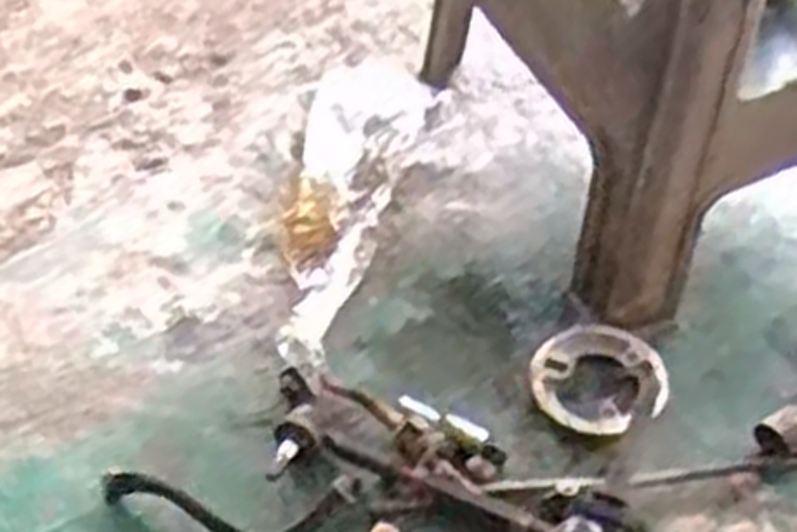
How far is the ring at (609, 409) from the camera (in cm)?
117.8
